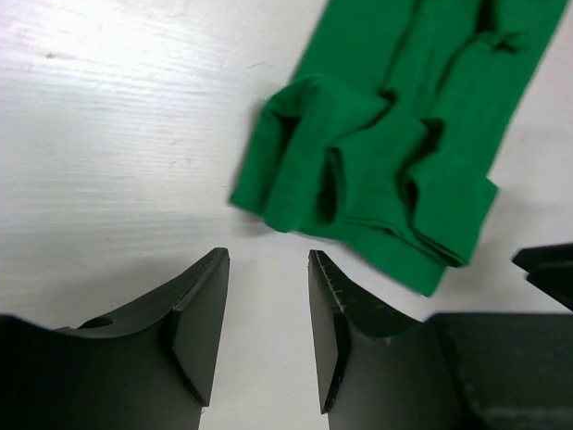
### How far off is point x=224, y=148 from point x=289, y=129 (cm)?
4.0

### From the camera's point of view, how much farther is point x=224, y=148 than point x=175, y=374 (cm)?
12.5

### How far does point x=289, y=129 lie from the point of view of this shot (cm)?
21.3

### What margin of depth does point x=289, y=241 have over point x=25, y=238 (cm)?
7.4

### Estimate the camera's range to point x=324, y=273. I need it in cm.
11.2

